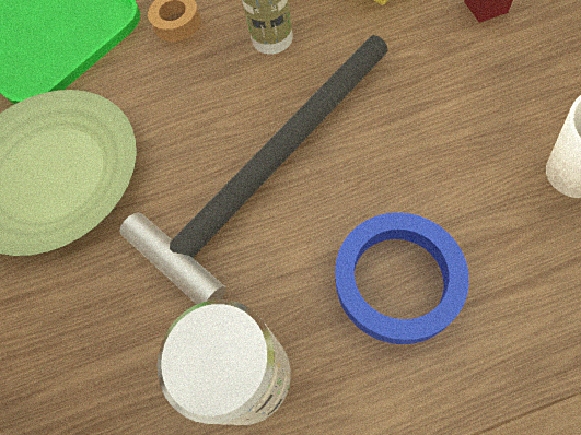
the can at (222,365)-to-surface at (451,380) depth gap - 8.6 cm
the plate at (44,173) depth - 49.5 cm
the surface at (212,355) depth estimate - 30.1 cm
range to the surface at (73,198) - 48.0 cm
the surface at (125,175) range from camera - 46.9 cm
the surface at (7,71) z-depth - 55.7 cm
